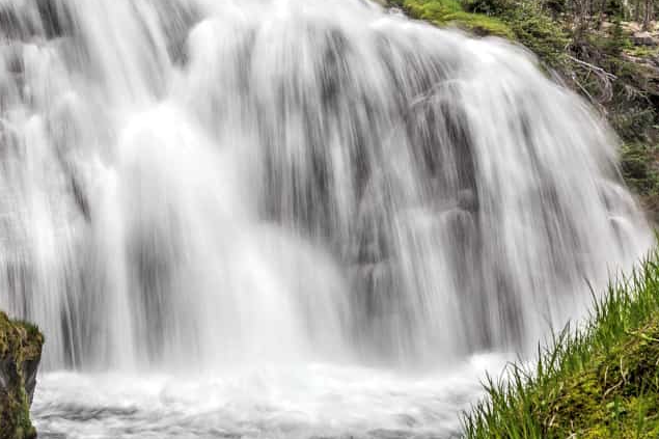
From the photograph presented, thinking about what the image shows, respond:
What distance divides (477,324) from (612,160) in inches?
215

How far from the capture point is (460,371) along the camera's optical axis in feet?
34.9

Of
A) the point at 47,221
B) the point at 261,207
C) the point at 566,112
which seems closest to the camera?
the point at 47,221

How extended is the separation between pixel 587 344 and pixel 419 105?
35.9 ft

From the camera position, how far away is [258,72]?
43.9 feet

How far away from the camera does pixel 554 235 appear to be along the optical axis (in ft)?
40.9

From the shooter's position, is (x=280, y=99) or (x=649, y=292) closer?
(x=649, y=292)

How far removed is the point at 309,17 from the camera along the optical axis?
46.9ft

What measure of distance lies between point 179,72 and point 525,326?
8.21 metres

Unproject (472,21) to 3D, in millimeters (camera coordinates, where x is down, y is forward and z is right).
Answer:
(-5164, 17631, 3705)

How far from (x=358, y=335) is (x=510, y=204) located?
372 centimetres

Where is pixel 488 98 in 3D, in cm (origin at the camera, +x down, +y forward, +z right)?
(-240, 1344, 310)

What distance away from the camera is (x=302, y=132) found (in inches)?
499

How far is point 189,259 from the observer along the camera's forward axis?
10.6 metres

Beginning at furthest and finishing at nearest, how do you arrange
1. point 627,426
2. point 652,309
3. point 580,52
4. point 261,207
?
1. point 580,52
2. point 261,207
3. point 652,309
4. point 627,426

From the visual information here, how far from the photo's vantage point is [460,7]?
19013 millimetres

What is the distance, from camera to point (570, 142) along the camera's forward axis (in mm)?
13788

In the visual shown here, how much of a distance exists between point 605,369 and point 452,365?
9.08 m

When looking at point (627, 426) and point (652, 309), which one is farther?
point (652, 309)

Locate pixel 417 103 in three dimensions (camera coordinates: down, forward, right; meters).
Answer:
(-2.23, 12.99, 1.67)

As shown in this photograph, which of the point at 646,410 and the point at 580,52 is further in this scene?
the point at 580,52

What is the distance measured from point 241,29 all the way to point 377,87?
131 inches

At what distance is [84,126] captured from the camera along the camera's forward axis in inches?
454
